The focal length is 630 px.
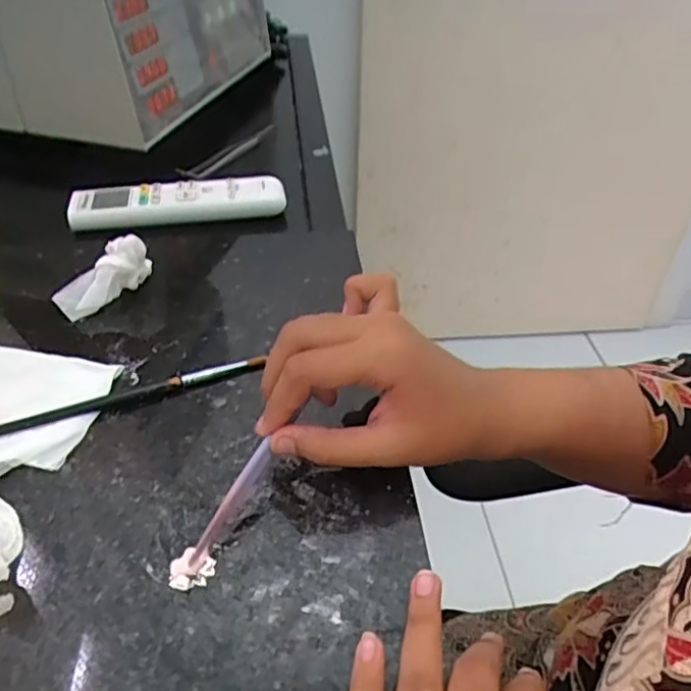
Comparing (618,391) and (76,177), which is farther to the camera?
(76,177)

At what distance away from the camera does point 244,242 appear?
48.7cm

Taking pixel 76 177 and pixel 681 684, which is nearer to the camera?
pixel 681 684

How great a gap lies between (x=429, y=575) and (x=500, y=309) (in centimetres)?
145.0

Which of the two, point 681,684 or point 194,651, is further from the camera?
point 194,651

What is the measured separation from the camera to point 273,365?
299mm

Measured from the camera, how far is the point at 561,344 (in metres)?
1.674

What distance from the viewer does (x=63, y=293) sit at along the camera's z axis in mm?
408

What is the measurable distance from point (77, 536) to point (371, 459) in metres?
0.139

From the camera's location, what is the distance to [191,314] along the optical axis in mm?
416

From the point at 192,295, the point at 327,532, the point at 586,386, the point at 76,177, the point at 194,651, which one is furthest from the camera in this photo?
the point at 76,177

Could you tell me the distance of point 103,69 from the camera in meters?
0.561

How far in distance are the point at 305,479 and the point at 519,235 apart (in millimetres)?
1199

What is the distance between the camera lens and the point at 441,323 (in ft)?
5.514

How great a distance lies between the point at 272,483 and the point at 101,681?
0.359 feet

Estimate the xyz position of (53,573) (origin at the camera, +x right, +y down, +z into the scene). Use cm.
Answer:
(-12.7, 9.9, 27.2)

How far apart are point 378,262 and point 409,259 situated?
0.080 meters

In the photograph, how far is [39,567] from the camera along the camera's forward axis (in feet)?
0.899

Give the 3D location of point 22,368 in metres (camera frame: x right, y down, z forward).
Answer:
(-0.188, 0.013, 0.364)

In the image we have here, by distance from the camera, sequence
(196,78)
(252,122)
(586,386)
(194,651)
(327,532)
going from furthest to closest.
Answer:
(252,122) > (196,78) > (586,386) > (327,532) > (194,651)

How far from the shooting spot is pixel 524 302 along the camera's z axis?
5.482 feet

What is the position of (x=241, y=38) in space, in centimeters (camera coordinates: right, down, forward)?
(-13.0, -38.3, 77.9)

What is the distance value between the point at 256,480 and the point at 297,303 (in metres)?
0.154
